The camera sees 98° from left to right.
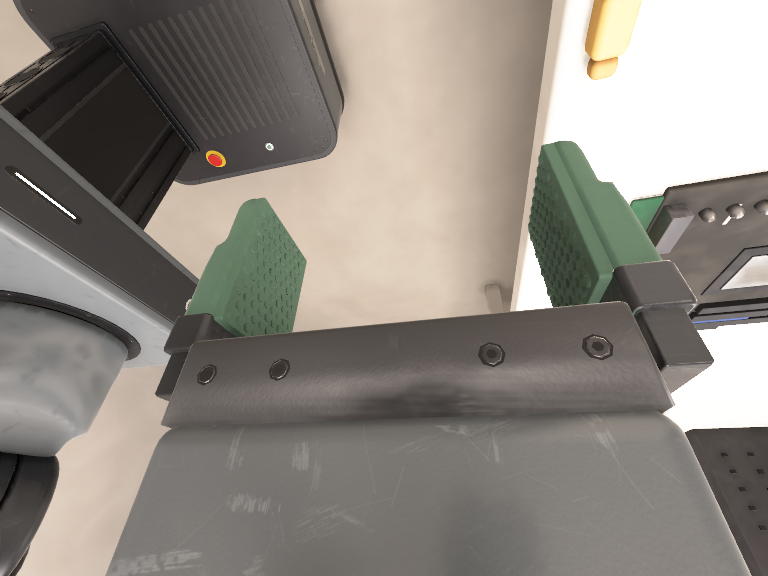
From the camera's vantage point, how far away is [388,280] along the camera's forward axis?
5.575 feet

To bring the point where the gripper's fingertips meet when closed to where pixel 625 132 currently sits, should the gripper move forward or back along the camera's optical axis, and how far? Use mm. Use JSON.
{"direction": "forward", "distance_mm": 177}

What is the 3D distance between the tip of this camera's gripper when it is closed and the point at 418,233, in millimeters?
1318

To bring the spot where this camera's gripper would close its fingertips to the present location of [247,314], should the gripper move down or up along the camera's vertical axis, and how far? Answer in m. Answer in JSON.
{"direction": "down", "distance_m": 0.037}

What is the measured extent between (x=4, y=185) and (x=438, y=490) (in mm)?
343

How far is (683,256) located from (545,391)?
523 mm

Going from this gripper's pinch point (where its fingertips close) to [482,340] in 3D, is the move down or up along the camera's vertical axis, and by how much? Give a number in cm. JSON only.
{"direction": "down", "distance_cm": 3.9}

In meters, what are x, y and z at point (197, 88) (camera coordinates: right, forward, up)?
(-0.405, 0.722, 0.433)

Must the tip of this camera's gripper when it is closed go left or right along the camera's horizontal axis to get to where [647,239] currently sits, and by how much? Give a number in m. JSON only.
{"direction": "right", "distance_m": 0.053}

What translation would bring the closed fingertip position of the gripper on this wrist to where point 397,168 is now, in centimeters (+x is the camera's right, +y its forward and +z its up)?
(4.0, 103.7, 39.0)

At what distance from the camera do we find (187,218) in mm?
1373

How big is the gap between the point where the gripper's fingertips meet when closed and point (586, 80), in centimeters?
25.5

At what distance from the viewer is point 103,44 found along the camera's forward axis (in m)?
0.630

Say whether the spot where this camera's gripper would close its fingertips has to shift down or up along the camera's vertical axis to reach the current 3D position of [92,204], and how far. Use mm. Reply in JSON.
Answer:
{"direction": "up", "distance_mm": 44}

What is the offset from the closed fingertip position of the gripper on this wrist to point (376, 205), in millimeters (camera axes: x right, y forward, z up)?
(-36, 1173, 294)

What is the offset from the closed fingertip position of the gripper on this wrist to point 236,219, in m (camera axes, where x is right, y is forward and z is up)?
(-0.059, -0.010, -0.004)

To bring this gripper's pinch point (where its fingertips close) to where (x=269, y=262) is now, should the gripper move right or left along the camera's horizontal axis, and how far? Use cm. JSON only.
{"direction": "left", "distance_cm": 4.8}

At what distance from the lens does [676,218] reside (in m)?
0.350

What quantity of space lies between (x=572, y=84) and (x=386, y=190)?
0.999 m

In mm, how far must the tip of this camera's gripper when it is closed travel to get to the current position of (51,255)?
292
